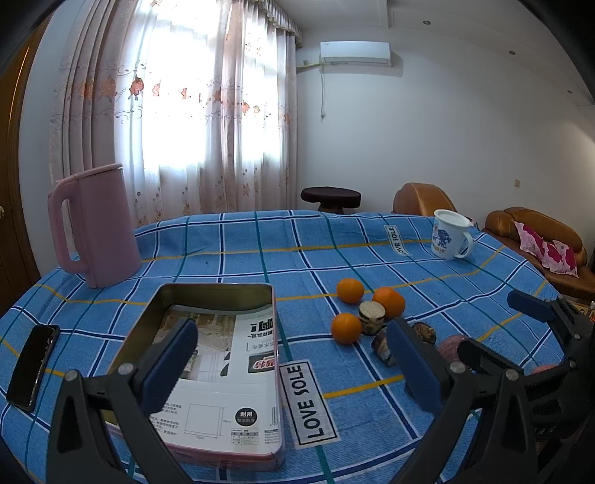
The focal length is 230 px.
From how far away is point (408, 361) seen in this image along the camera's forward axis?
7.9 centimetres

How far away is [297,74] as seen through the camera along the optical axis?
210.6 cm

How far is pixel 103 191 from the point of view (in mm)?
280

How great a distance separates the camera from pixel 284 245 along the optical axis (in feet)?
1.522

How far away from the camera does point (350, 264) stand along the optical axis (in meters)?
0.415

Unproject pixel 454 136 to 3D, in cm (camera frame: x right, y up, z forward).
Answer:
(183.2, 131.8, 178.5)

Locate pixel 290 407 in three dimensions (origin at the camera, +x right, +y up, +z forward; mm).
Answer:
(0, -134, 167)

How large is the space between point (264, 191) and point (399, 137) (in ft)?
5.253

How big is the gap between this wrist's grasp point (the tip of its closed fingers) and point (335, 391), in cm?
11.4

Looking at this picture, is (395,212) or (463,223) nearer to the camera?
(463,223)

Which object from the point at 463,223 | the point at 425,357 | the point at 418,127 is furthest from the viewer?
the point at 418,127

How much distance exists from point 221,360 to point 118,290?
247mm

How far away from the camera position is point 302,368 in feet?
0.686

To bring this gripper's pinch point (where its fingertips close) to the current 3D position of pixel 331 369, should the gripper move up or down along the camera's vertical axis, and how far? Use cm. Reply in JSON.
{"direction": "down", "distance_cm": 8.1}

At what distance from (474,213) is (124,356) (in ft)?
9.936

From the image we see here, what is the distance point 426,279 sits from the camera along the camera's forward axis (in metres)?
0.358

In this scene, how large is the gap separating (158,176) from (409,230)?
3.853 ft

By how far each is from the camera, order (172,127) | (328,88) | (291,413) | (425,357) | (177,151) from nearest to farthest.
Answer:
(425,357) < (291,413) < (172,127) < (177,151) < (328,88)

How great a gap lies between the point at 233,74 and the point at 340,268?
5.303 ft

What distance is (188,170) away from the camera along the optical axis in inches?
46.62

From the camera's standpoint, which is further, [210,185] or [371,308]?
[210,185]

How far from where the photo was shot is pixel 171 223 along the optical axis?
0.460 m

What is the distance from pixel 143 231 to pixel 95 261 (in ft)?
0.560

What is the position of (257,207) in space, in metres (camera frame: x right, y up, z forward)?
(-0.295, 0.415, 1.949)

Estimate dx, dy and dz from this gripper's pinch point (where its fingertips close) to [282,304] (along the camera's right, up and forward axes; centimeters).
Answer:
(-1.1, -3.4, 17.6)

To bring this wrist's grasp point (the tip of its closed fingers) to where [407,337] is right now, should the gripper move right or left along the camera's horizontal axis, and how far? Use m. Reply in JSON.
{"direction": "right", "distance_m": 0.051}

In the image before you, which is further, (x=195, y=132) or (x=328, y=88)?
(x=328, y=88)
